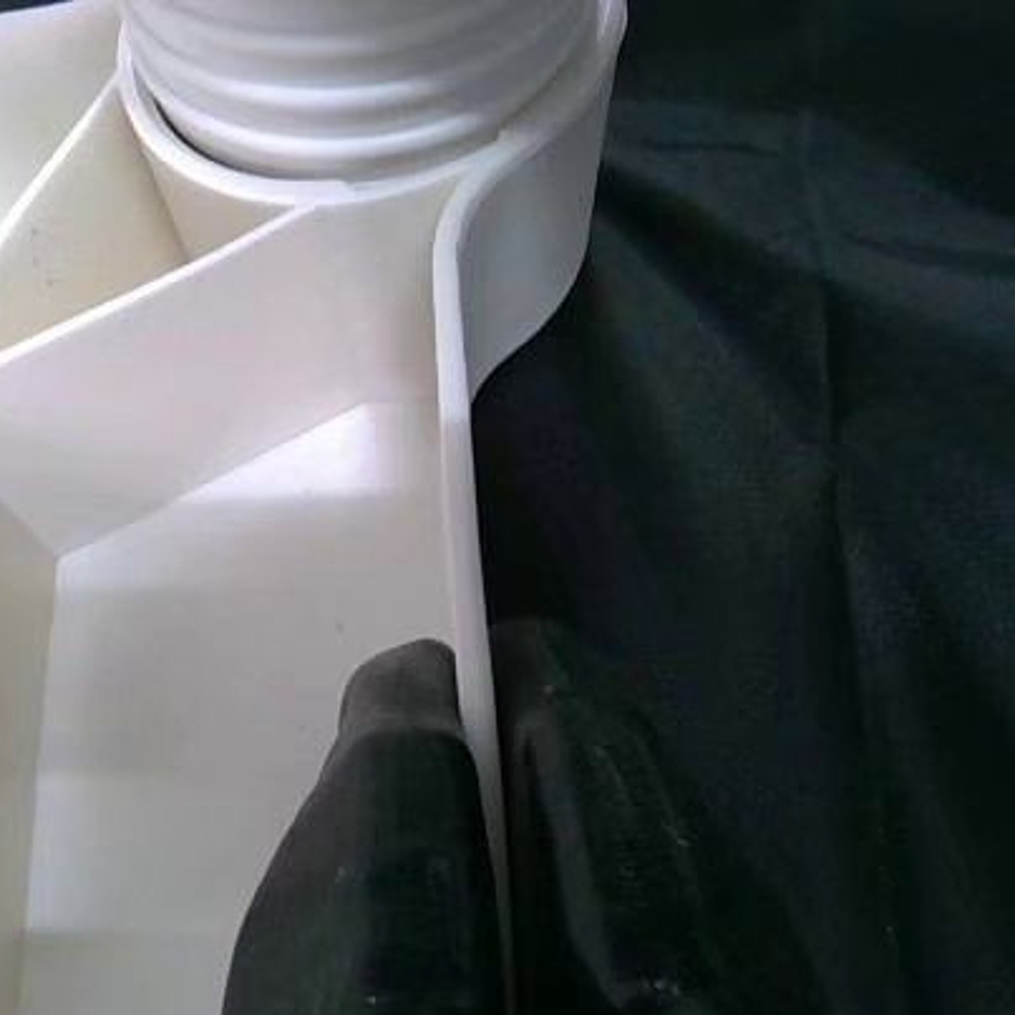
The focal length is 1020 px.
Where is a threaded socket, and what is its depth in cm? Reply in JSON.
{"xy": [353, 76], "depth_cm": 9.6}
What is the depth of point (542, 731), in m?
0.070
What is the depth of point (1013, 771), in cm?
9.8
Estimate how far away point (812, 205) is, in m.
0.131
